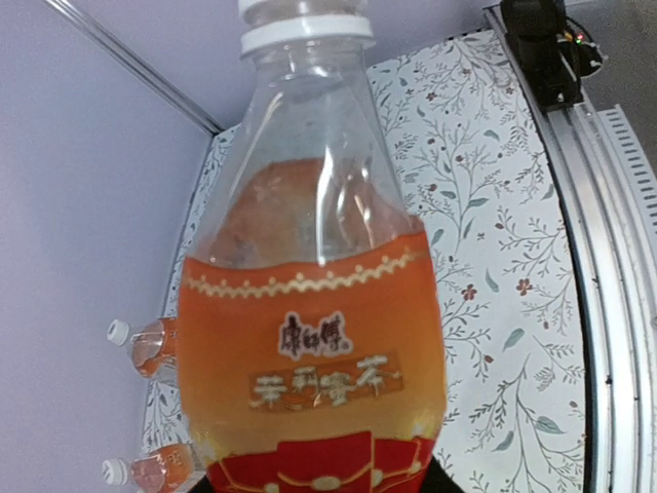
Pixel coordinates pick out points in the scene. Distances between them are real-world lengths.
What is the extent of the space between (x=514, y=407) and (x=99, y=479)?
0.698 metres

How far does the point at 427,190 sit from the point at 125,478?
0.509m

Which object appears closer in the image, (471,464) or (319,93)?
(319,93)

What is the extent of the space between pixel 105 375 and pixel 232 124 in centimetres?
70.3

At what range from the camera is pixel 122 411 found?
1.810ft

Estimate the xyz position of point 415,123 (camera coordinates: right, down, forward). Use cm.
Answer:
(13.9, -18.3, 51.0)

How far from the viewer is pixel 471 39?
1.719ft

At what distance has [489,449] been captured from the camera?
28.1 centimetres

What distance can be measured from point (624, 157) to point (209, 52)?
2.648 ft

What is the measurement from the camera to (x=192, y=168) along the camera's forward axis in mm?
832

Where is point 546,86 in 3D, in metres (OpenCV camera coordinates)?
(0.312, -0.219, 0.393)

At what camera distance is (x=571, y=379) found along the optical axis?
266 mm

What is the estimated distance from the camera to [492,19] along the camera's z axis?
51.5 cm

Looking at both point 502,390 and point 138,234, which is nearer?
point 502,390

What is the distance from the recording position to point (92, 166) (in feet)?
1.951

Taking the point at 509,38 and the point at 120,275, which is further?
the point at 120,275

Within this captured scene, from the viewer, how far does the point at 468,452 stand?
11.43 inches

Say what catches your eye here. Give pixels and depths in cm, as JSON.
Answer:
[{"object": "bottle", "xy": [314, 339], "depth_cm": 5.0}]
